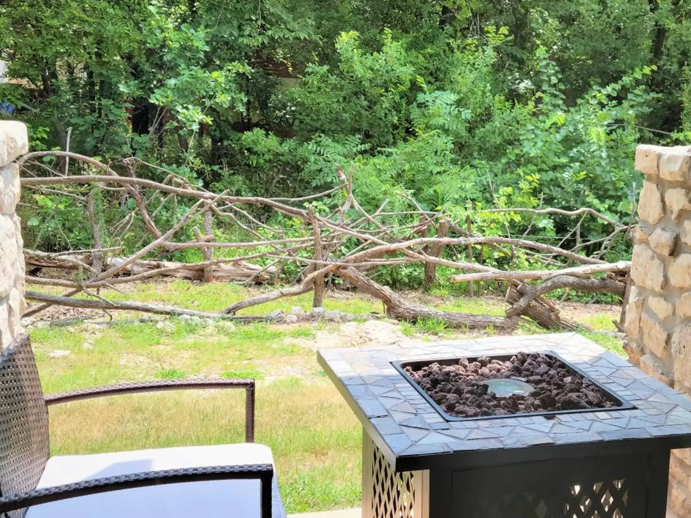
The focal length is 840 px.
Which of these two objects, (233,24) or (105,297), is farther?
(233,24)

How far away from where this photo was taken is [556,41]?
913 centimetres

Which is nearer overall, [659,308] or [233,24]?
[659,308]

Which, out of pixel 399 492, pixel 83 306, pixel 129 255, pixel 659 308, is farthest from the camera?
pixel 129 255

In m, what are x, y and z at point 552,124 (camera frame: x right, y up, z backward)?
(2.09, 1.36, -8.38)

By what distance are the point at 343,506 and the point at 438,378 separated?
1.00m

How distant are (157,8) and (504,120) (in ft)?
11.8

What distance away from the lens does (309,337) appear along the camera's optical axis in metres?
4.90

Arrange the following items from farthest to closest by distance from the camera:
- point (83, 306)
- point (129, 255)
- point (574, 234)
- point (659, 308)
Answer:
1. point (574, 234)
2. point (129, 255)
3. point (83, 306)
4. point (659, 308)

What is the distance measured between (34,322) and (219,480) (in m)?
3.37

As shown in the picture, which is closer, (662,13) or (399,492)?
(399,492)

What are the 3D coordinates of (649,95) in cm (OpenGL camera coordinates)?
(314, 170, -850)

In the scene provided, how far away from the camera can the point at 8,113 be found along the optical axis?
8.49m

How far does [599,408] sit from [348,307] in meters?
3.49

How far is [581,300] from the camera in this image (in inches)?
248

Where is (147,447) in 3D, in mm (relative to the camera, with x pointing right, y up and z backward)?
(-859, -825, -3780)

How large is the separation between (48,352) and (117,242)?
5.48ft

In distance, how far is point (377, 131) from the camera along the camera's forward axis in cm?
893

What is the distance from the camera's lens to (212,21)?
8653 millimetres

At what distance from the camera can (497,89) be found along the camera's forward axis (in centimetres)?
897

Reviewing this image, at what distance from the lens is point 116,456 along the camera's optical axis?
2599 millimetres

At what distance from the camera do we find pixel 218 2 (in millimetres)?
8710

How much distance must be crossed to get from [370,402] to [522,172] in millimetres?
6018
